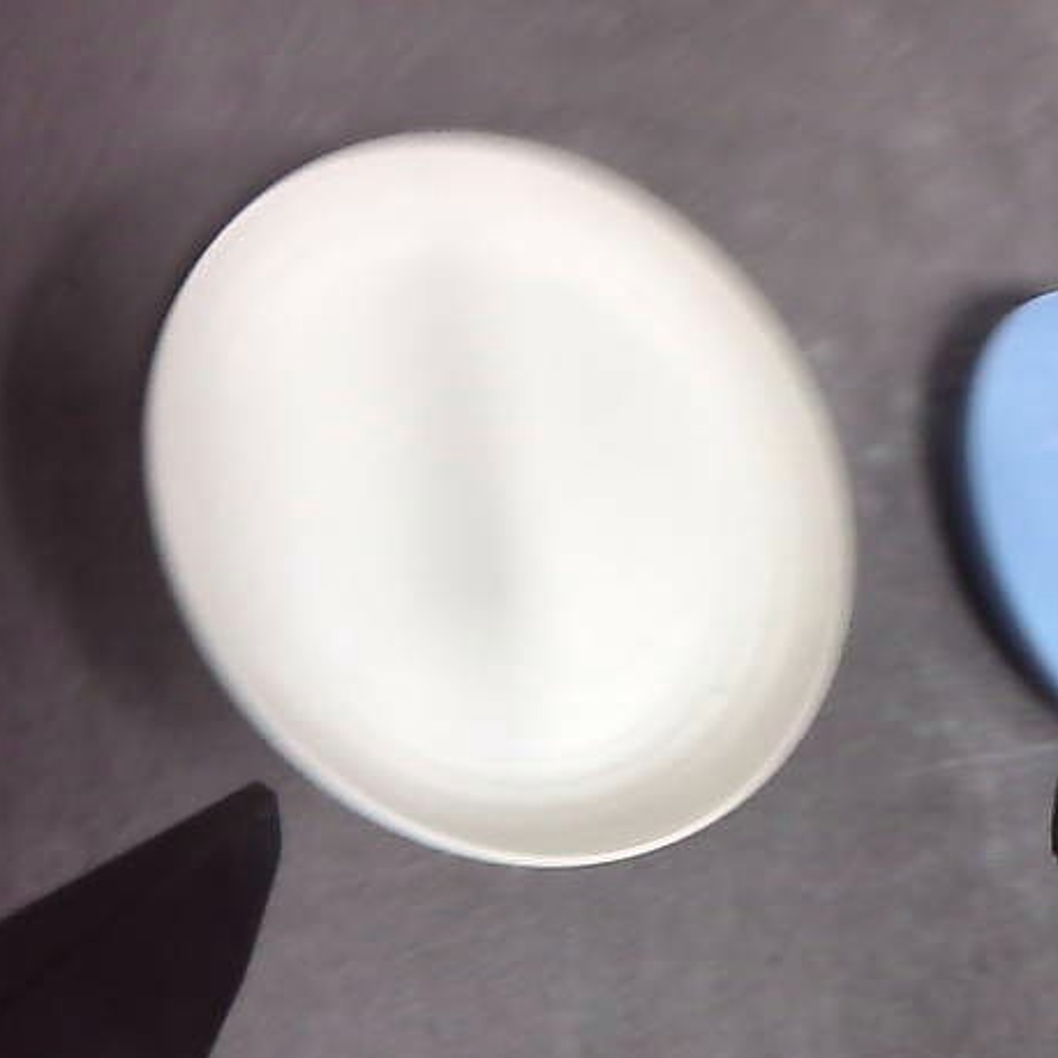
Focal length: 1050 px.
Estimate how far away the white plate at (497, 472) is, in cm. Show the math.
Actual size ≈ 19.9 cm
Edges: (328, 158), (669, 840)
Apparent size = sqrt((669 - 328)^2 + (840 - 158)^2) = 762 px
Depth = focal length * actual size / apparent size = 1050 * 19.9 / 762 = 27.4 cm
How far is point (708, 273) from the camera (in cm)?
33.9
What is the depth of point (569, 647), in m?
0.298
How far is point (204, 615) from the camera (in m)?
0.231
